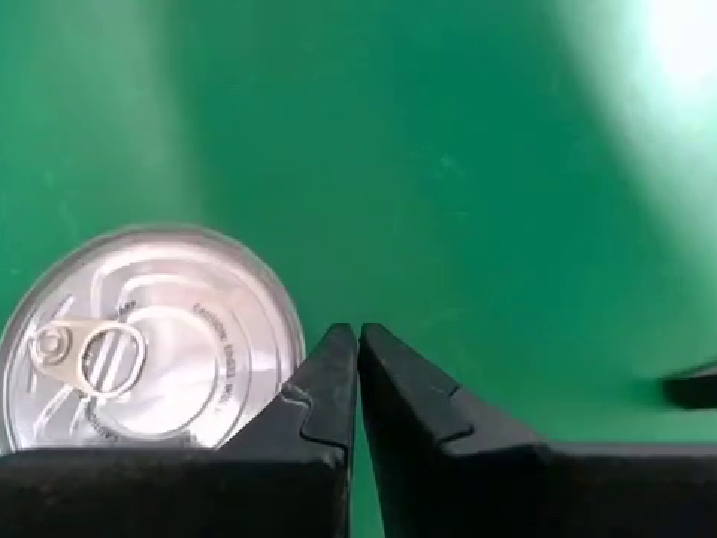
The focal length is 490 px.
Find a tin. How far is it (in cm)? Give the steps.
Pixel: (150, 353)
Endpoints: (0, 341), (302, 335)
Size in the image = √((302 - 0)² + (341 - 335)²) = 302 px
True size ≈ 10.1 cm
Distance from the camera = focal length × true size / size in the image = 490 × 10.1 / 302 = 16.4 cm
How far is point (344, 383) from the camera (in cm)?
7.6
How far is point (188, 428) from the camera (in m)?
0.15
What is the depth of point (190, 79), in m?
0.20
